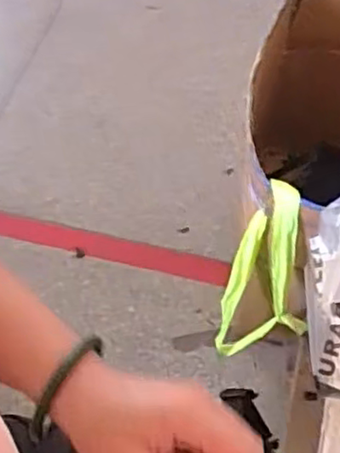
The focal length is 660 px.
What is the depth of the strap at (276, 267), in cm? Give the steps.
Endpoints: (283, 181), (220, 354)
Physical size ≈ 30.4 cm
Apparent size = √((283 − 220)² + (354 − 181)²) = 184 px
Distance from the camera = focal length × physical size ÷ apparent size = 660 × 30.4 ÷ 184 = 109.0 cm
